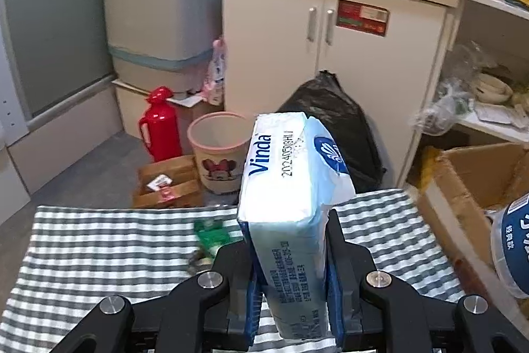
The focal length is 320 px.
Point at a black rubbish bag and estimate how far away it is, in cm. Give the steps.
Position in the image: (319, 98)
Endpoints: (300, 86), (384, 173)
Apparent size = sqrt((384 - 300)^2 + (173 - 86)^2) = 121 px
Physical size ≈ 34.9 cm
Depth = focal length * physical size / apparent size = 320 * 34.9 / 121 = 92.3 cm
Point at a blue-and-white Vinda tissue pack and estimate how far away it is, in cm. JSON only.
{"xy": [296, 176], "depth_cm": 8.2}
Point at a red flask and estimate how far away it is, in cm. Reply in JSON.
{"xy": [162, 140], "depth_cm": 108.5}
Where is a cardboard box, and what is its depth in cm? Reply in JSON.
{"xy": [474, 179], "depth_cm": 45.5}
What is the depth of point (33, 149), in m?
0.996
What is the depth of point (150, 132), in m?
1.061
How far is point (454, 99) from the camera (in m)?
0.827
